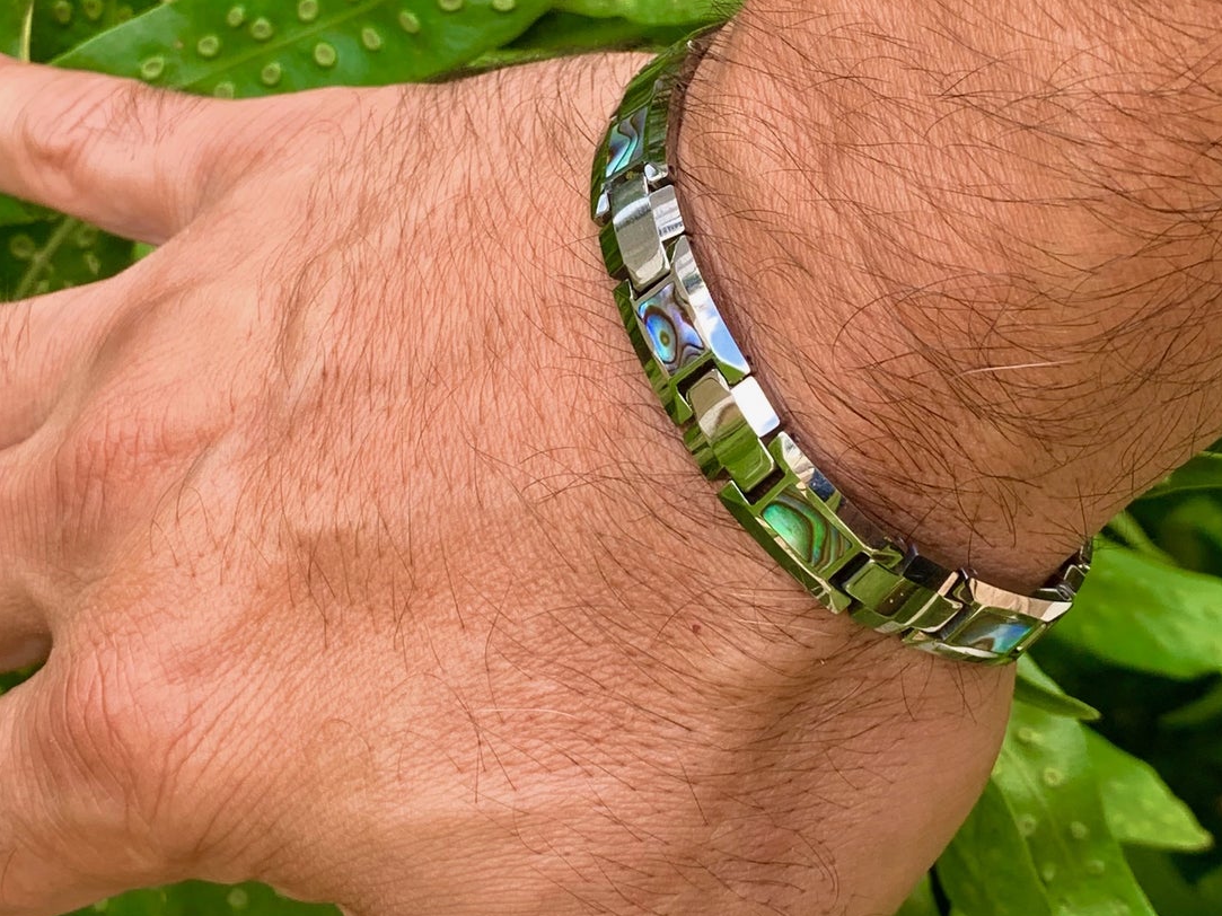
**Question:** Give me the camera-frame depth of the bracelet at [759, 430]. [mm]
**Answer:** 231

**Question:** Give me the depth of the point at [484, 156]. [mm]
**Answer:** 262

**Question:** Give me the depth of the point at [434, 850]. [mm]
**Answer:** 247

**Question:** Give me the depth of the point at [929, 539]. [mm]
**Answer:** 237

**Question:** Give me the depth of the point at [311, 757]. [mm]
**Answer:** 251

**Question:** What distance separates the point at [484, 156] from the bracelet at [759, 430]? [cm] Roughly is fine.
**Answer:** 5

